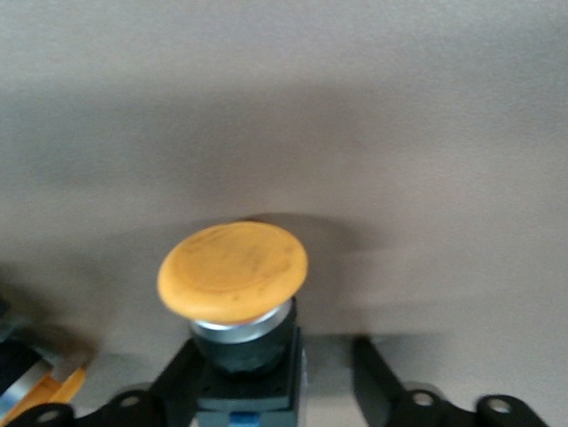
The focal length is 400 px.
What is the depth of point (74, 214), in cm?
13.1
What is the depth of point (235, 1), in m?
0.106
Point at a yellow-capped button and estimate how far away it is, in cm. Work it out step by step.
Location: (231, 272)
Endpoints: (159, 286), (307, 259)
Span in the image = sqrt((307 - 159)**2 + (286 - 259)**2) = 150 px
Physical span ~ 3.9 cm
Depth = focal length * physical span / span in the image = 400 * 3.9 / 150 = 10.4 cm
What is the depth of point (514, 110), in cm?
11.5
